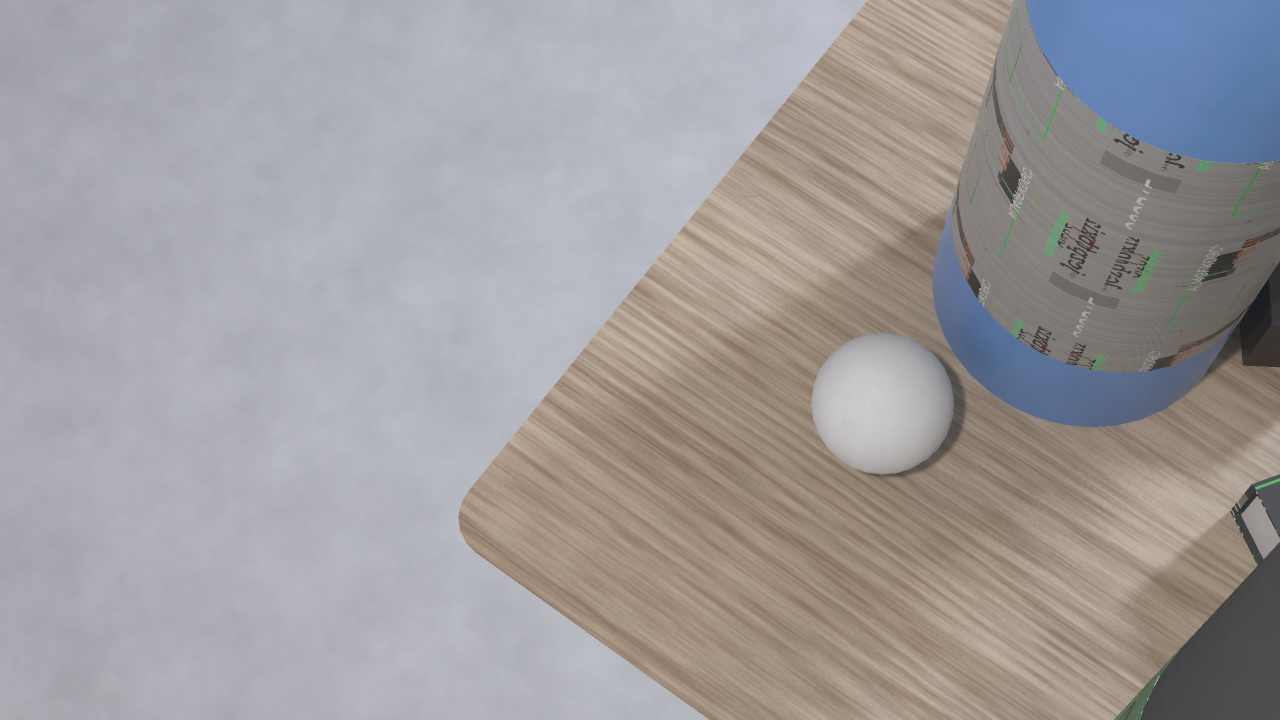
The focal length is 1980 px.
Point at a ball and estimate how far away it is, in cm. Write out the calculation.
Location: (882, 403)
Endpoints: (815, 381), (949, 425)
Size in the image = √((949 − 815)² + (425 − 381)²) = 141 px
True size ≈ 3.9 cm
Distance = focal length × true size ÷ size in the image = 1980 × 3.9 ÷ 141 = 54.8 cm
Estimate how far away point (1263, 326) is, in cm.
56.3
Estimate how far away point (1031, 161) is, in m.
0.475
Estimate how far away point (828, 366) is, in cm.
55.0
